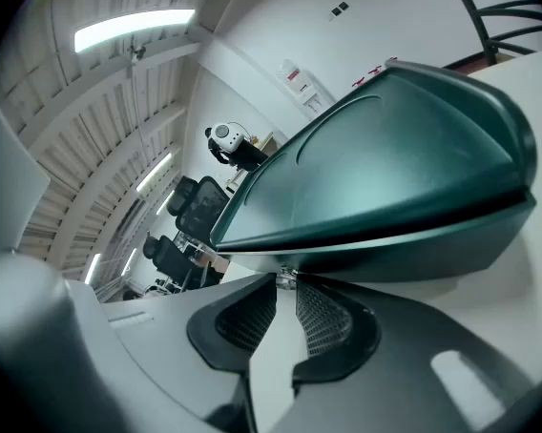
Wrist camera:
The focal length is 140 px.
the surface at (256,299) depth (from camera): 8 centimeters
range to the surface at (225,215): 18 centimeters
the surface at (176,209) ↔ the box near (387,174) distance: 121 centimeters
